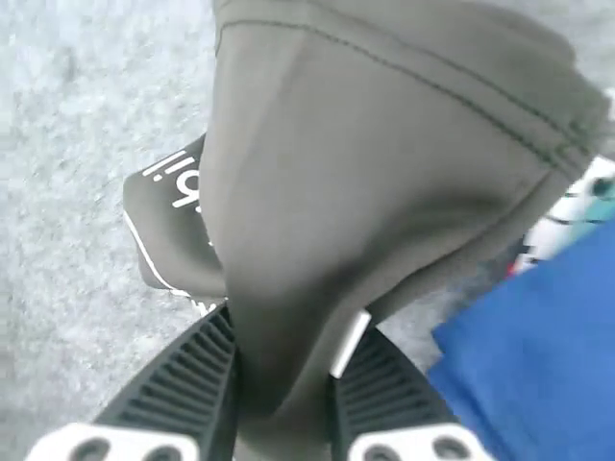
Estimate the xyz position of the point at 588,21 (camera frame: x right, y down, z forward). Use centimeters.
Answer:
(15.3, -11.8, 24.4)

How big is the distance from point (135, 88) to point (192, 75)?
0.036 metres

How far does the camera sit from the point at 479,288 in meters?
0.251

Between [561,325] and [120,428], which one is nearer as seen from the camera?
[120,428]

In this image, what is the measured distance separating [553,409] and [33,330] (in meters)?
0.289

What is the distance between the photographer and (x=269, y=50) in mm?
91

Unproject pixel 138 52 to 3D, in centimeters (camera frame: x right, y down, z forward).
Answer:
(-10.7, -10.7, 26.1)

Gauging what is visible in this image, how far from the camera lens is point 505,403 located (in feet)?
0.607

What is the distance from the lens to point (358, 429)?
0.266 feet

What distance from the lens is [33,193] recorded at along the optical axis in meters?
0.267

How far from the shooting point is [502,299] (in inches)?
7.56

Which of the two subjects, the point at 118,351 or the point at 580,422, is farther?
the point at 118,351

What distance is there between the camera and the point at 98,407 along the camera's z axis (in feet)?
0.879

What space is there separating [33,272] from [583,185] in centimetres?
31.9

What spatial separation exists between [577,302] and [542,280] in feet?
0.052

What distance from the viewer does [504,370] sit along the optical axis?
18.6cm

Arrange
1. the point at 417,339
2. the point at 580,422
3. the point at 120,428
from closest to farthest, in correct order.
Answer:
1. the point at 120,428
2. the point at 580,422
3. the point at 417,339

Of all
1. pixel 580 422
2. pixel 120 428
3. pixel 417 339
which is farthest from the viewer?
pixel 417 339

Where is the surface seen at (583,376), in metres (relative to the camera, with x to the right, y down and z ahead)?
(0.112, 0.061, 0.182)

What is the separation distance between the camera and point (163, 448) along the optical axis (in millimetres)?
71

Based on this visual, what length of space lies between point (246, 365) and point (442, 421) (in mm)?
49

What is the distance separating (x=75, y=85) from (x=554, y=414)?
1.008 ft
